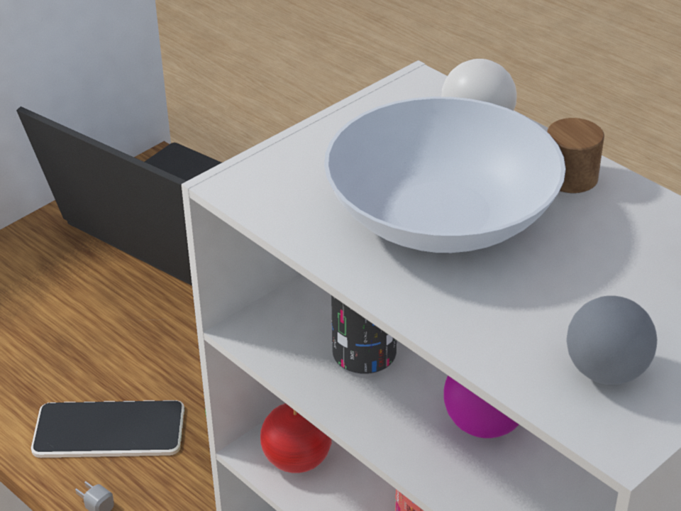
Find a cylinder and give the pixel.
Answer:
(579, 152)

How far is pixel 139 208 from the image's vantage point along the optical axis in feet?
5.14

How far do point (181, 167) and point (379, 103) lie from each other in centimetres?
74.9

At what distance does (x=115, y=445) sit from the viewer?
1.42 m

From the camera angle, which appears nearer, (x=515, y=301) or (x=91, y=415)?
(x=515, y=301)

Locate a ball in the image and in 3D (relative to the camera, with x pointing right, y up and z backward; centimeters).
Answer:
[611,340], at (16.7, -5.2, -80.7)

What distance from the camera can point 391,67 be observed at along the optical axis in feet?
11.42

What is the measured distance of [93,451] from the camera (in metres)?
1.41

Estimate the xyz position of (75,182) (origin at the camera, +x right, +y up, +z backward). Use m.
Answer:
(-0.329, 0.091, -1.623)

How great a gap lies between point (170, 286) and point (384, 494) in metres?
0.56

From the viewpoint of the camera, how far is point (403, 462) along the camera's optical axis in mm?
994

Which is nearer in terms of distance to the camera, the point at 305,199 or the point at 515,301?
the point at 515,301

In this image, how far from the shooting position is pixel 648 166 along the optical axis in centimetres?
312.1

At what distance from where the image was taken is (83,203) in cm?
165.4

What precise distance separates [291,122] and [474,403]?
7.756 ft

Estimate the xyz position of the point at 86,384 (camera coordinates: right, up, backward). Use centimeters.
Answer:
(-29.2, -14.8, -150.1)

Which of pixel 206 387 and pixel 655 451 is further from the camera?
pixel 206 387

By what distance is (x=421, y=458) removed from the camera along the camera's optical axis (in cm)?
99.7

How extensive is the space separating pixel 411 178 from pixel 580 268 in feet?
0.51
